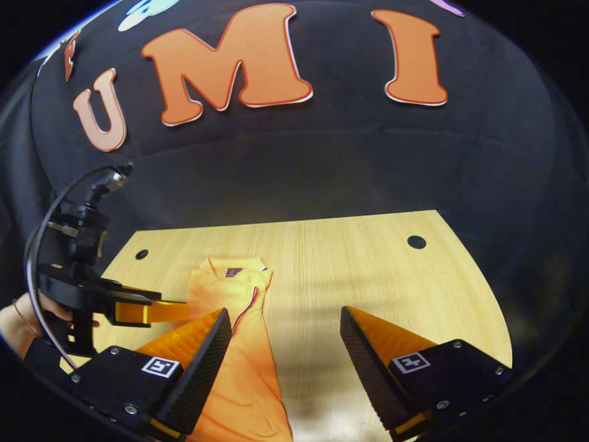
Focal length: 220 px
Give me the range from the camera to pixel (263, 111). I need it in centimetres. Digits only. 42.2
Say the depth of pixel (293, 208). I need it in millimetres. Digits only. 640
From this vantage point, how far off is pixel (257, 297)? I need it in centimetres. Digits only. 43.7
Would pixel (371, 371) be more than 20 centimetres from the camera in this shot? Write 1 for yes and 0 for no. 0
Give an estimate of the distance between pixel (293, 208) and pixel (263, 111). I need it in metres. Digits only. 0.326
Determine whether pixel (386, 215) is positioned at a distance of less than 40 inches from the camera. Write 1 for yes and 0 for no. 1
